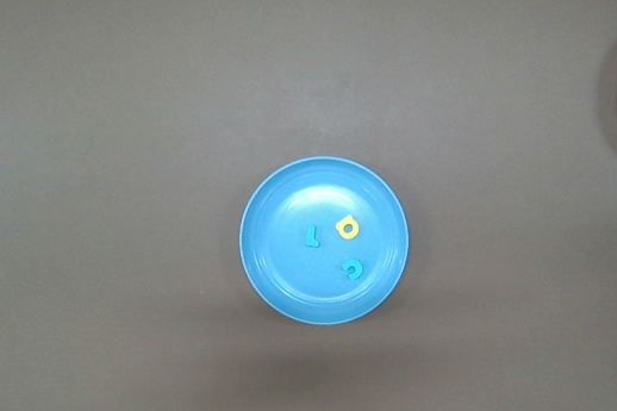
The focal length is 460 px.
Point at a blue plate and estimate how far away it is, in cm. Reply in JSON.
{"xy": [325, 230], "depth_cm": 55.6}
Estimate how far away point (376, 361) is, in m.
0.589
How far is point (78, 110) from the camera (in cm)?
53.9
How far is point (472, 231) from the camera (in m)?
0.563
